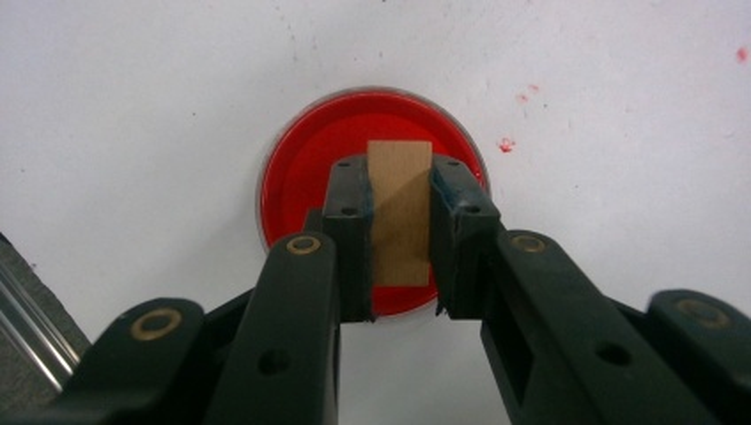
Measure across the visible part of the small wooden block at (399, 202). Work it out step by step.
True span ~ 3.8 cm
Edges: (399, 142), (399, 285)
Span in the image = 285 - 142 = 143 px
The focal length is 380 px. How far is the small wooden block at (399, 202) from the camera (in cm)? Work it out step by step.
Depth = focal length * true span / span in the image = 380 * 3.8 / 143 = 10.1 cm
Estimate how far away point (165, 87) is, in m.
0.146
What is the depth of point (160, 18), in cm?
14.6
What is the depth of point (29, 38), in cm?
14.8
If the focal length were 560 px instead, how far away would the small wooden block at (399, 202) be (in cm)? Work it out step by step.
Depth = focal length * true span / span in the image = 560 * 3.8 / 143 = 14.9 cm
